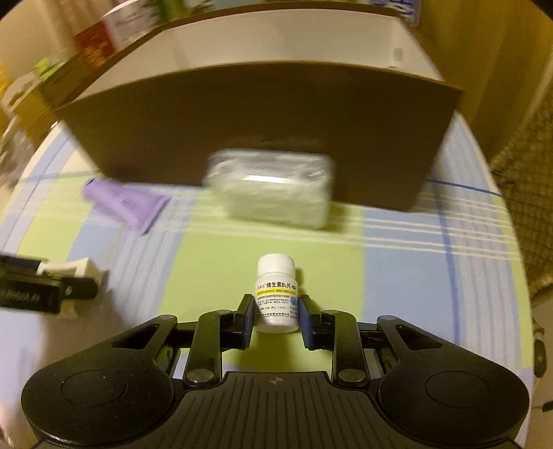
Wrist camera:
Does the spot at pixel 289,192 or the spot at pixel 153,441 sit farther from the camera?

The spot at pixel 289,192 is the more distant one.

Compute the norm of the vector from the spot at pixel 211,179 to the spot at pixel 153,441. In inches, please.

Looks like 6.8 in.

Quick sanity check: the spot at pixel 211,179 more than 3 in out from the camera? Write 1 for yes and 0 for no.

1

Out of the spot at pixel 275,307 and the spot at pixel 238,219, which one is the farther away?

My answer is the spot at pixel 238,219.

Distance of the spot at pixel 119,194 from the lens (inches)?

I'd say 8.9 in.

